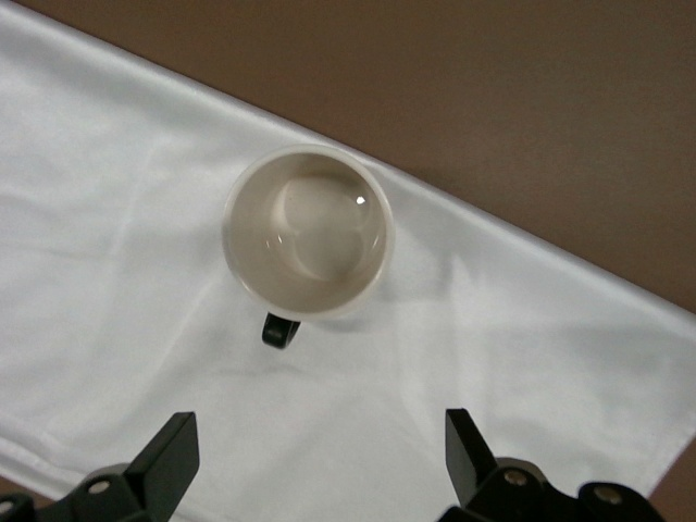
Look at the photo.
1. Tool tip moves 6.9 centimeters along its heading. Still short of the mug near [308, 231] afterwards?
yep
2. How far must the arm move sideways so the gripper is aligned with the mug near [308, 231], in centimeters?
1.9 centimeters to the left
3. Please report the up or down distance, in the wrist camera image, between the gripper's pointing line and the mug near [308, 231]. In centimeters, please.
6.5 centimeters up
